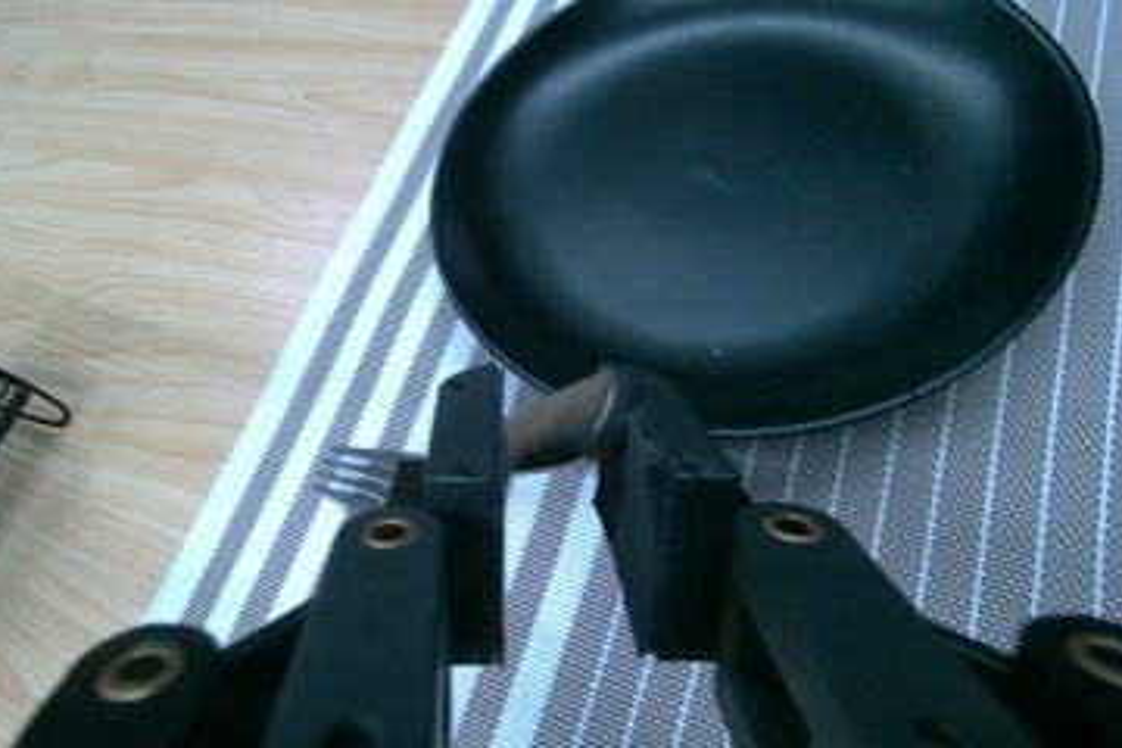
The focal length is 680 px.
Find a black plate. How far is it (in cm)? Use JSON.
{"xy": [765, 201], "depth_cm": 24.6}
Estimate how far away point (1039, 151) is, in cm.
21.2
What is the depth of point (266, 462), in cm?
26.4
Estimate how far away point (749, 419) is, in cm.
19.5
